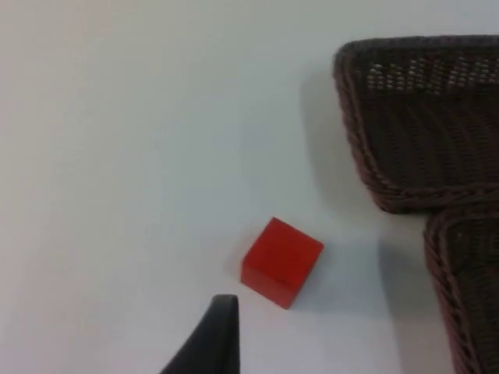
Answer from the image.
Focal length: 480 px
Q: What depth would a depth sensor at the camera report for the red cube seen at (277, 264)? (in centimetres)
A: Measured from the camera, the red cube seen at (277, 264) is 37.2 cm away.
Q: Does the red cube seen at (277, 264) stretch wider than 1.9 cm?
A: yes
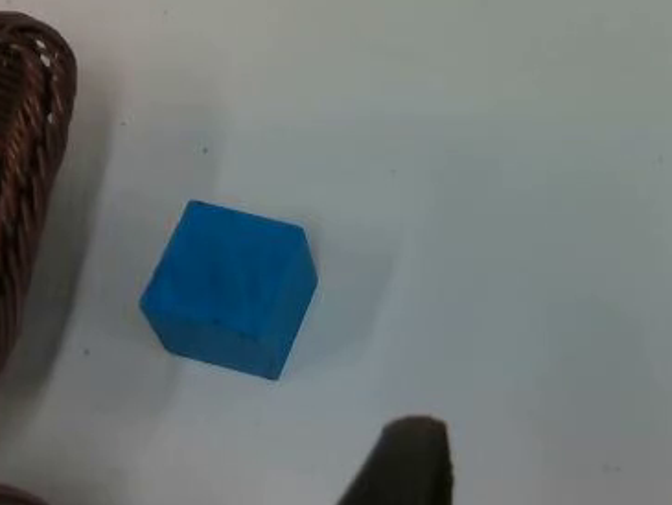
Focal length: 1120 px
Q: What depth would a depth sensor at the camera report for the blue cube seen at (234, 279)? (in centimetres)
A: Measured from the camera, the blue cube seen at (234, 279) is 43.5 cm away.
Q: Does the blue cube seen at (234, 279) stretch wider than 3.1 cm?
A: yes
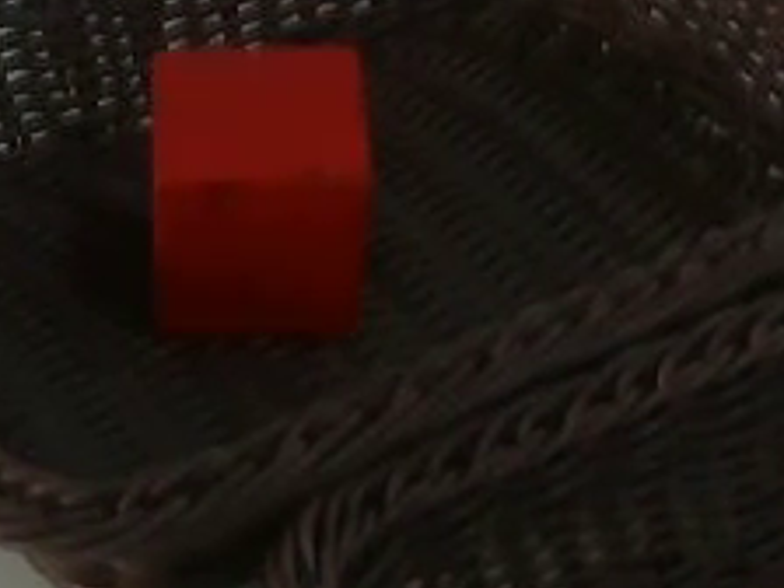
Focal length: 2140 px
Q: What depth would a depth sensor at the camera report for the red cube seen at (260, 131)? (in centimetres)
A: Measured from the camera, the red cube seen at (260, 131) is 49.0 cm away.
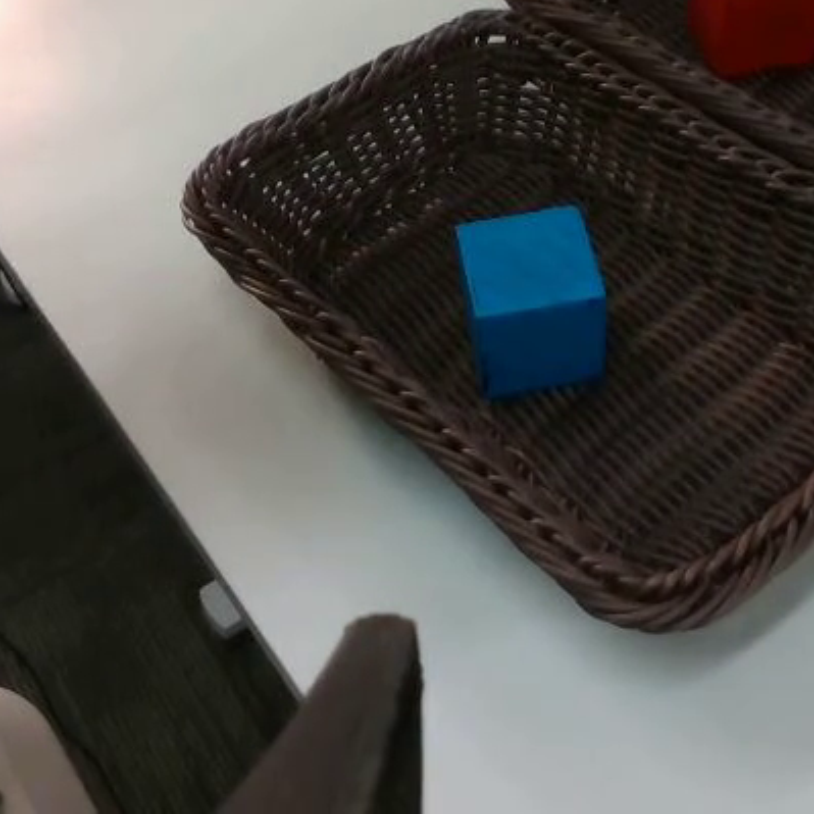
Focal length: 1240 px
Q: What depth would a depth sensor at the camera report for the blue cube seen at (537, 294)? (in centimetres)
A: Measured from the camera, the blue cube seen at (537, 294) is 45.1 cm away.
